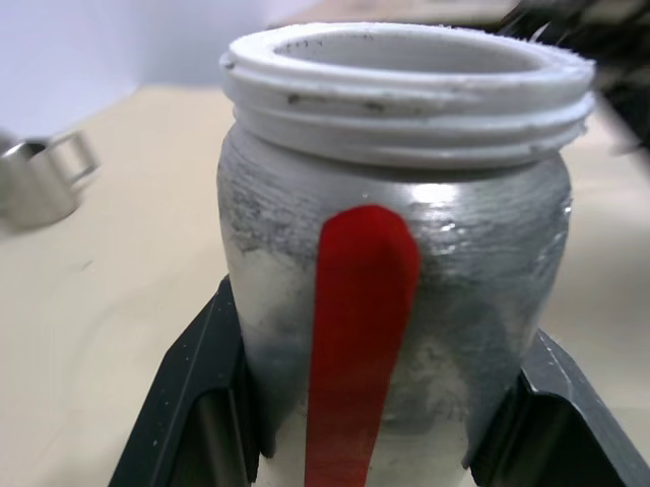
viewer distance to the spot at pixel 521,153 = 5.3 centimetres
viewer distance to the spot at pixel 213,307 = 7.1 centimetres
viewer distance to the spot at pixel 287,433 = 6.2 centimetres
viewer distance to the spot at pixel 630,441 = 5.6 centimetres
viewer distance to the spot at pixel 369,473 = 6.3 centimetres
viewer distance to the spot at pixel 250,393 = 6.4 centimetres
